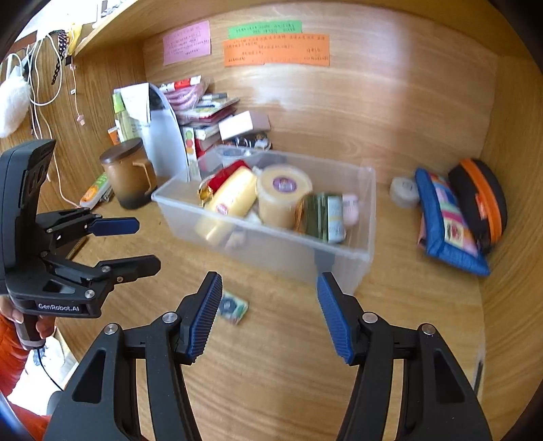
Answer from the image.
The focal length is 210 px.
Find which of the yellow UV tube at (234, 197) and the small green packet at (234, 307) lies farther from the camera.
yellow UV tube

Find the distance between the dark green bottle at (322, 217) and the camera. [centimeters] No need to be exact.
20

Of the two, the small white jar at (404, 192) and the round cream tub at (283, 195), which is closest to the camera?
round cream tub

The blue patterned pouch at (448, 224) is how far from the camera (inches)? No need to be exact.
8

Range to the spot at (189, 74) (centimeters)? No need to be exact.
36

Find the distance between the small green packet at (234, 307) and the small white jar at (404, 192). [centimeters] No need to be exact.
32

